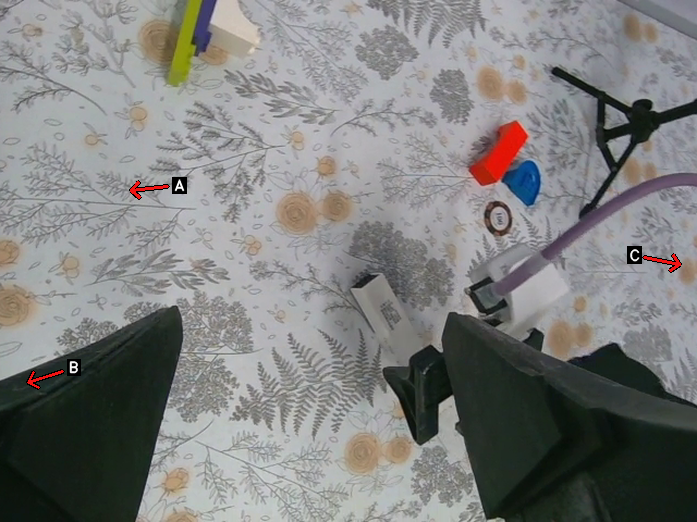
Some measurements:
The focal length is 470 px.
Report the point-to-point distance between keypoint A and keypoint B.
Roughly 31.4 centimeters

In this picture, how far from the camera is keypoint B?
Roughly 8.3 centimeters

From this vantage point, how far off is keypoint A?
Roughly 36.4 centimeters

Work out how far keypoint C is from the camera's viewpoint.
Roughly 70.1 centimeters

